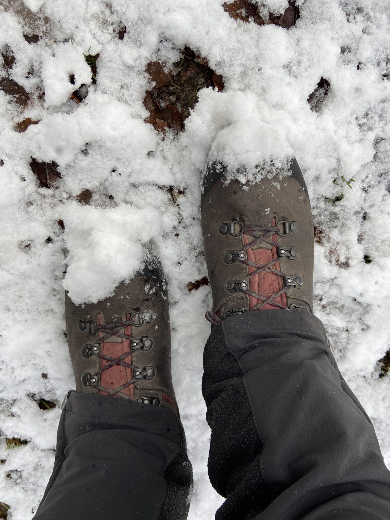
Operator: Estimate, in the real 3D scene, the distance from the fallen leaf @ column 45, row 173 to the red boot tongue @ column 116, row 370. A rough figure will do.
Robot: ~22 cm
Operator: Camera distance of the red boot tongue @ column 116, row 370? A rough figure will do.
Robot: ~45 cm
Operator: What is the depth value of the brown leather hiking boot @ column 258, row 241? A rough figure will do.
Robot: ~45 cm
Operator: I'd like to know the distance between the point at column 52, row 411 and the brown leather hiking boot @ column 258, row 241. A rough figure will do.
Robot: ~31 cm
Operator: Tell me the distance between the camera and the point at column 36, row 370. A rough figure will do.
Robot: ~51 cm
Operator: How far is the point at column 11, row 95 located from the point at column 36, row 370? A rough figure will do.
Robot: ~30 cm
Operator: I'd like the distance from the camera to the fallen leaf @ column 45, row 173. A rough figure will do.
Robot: ~46 cm
